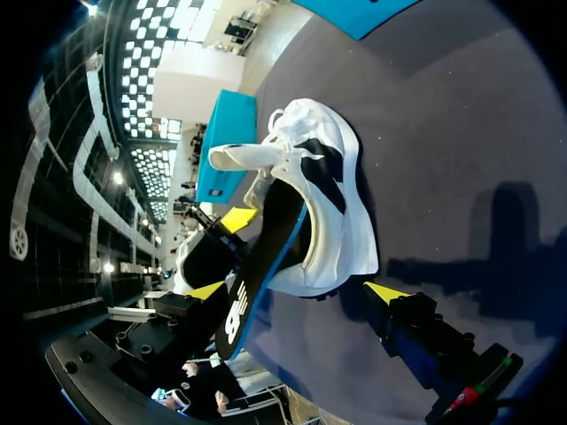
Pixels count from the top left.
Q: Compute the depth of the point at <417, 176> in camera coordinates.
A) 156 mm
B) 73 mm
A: A) 156 mm
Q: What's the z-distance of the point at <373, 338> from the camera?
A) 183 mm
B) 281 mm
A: A) 183 mm
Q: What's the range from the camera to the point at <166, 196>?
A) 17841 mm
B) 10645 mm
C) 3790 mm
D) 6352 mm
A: D) 6352 mm
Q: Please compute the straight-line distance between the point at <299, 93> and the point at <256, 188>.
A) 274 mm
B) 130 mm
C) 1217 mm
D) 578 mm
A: A) 274 mm
